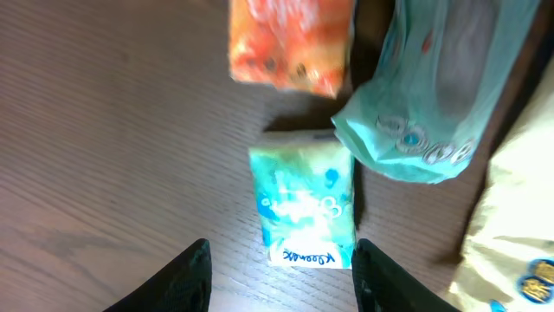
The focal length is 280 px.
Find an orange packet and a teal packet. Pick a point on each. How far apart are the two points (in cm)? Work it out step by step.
Orange packet: pixel (291, 34), depth ≈ 11.4 cm
Teal packet: pixel (300, 159), depth ≈ 13.1 cm
Offset across the image ≈ 5.1 cm
Depth offset = 13.1 - 11.4 = 1.7 cm
Straight-line distance = √(offset across the image² + depth offset²) = √(5.1² + 1.7²) = 5.4 cm
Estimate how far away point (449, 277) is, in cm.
17.4
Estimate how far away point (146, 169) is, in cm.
18.8
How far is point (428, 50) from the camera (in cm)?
10.4
